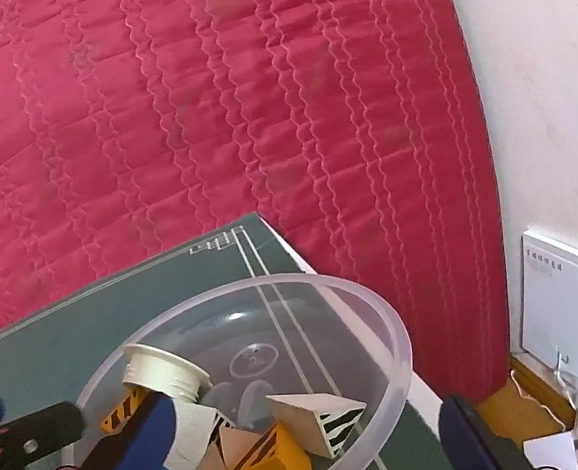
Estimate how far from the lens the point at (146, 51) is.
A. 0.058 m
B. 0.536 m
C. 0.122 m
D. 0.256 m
B
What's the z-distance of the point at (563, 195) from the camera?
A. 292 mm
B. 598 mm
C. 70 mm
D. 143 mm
B
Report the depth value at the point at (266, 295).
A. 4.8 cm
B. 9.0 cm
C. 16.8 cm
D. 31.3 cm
D
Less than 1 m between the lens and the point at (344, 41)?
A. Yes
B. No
A
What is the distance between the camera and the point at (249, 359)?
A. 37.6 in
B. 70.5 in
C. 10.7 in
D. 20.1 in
C
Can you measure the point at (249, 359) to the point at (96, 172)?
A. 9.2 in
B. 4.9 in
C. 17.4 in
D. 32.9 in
C
